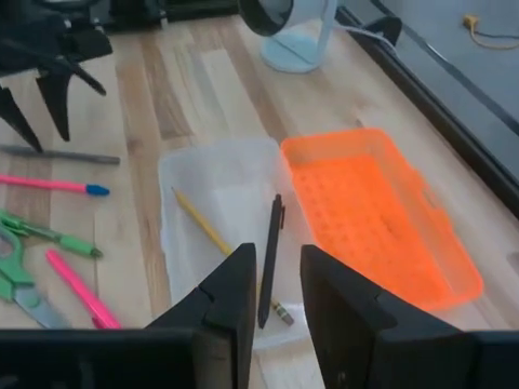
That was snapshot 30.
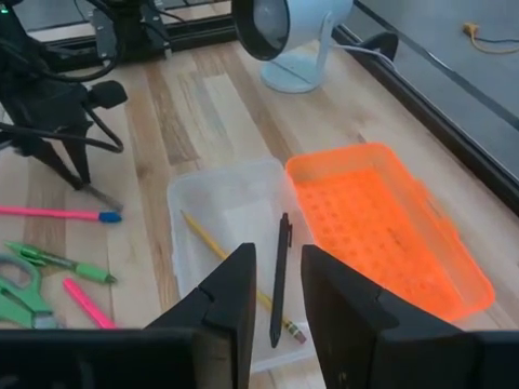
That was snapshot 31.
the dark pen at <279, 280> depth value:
33.3 centimeters
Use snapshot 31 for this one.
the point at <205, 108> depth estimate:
53.1 centimeters
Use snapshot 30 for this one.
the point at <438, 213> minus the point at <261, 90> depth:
-14.9 centimeters
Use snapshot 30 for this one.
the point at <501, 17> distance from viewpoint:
269.3 centimeters
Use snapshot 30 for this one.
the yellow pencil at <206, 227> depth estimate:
35.5 centimeters
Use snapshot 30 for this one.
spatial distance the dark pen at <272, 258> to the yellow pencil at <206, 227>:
7.4 centimeters
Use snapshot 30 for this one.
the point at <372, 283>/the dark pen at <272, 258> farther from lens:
the dark pen at <272, 258>
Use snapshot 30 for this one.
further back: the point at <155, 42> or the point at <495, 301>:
the point at <155, 42>
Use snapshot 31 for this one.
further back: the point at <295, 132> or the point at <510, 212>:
the point at <295, 132>
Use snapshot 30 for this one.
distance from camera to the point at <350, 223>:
37.7 centimeters
